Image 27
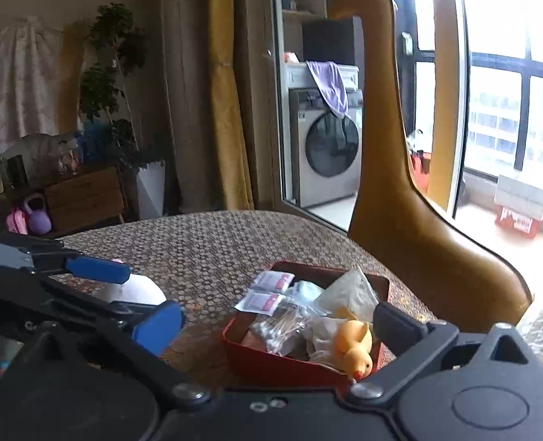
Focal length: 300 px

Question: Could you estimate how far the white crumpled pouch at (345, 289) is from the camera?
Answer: About 370 millimetres from the camera.

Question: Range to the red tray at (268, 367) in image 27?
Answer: The red tray at (268, 367) in image 27 sits about 305 millimetres away.

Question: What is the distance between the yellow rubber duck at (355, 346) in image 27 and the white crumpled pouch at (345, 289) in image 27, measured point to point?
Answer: approx 102 millimetres

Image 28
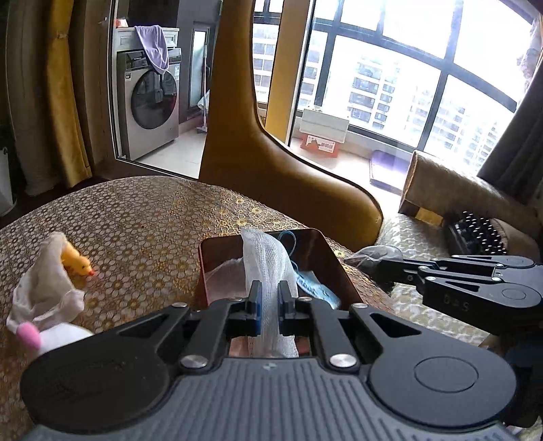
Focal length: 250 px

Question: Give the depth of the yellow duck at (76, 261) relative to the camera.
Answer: Roughly 304 millimetres.

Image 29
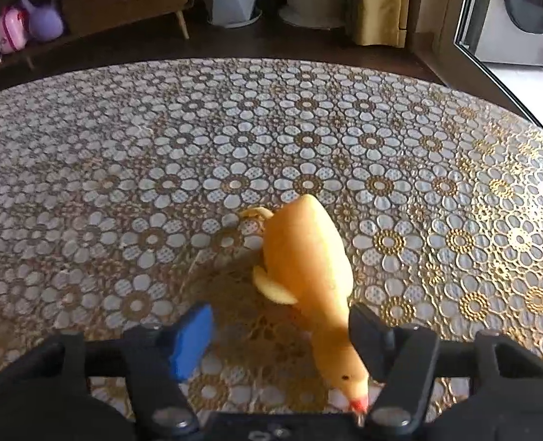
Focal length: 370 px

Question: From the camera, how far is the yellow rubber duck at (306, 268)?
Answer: Around 175 millimetres.

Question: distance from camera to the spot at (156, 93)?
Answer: Close to 324 millimetres.

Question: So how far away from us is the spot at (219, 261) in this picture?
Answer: It's 216 millimetres away.

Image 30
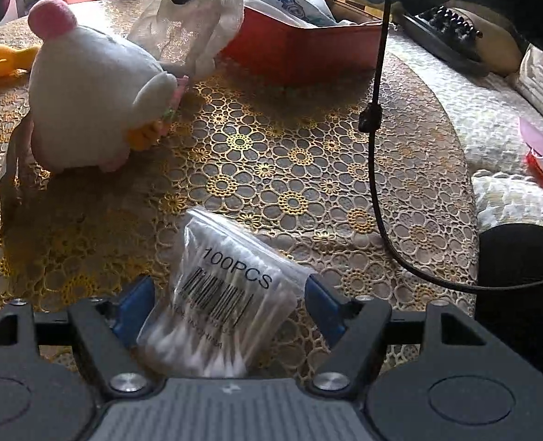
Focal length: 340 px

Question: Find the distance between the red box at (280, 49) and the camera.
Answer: That's 293 millimetres.

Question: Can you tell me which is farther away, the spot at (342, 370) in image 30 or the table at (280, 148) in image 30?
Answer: The table at (280, 148) in image 30, I'd say.

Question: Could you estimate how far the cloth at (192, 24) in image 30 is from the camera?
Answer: Somewhere near 238 millimetres.

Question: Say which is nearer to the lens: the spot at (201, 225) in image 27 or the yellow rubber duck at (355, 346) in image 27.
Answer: The nearer one is the yellow rubber duck at (355, 346) in image 27.

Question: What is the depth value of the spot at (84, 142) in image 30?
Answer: Approximately 168 millimetres.

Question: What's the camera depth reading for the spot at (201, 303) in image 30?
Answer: The spot at (201, 303) in image 30 sits about 142 millimetres away.

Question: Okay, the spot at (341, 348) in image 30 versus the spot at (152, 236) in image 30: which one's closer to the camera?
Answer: The spot at (341, 348) in image 30 is nearer the lens.

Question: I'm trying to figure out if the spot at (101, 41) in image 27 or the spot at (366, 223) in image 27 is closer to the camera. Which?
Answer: The spot at (366, 223) in image 27 is closer to the camera.

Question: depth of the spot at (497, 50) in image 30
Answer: About 702 millimetres from the camera.

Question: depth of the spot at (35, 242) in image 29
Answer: About 230 millimetres from the camera.

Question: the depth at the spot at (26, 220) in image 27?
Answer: The depth is 1468 millimetres.

